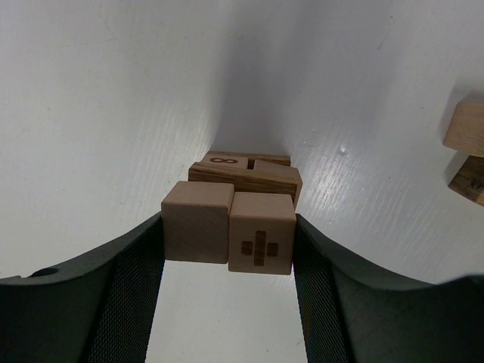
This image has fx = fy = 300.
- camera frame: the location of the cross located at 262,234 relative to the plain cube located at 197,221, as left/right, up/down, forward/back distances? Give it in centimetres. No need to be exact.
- right 3 centimeters, down 1 centimeter and back 0 centimeters
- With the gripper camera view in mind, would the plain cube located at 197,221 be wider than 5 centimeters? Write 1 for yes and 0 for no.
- 0
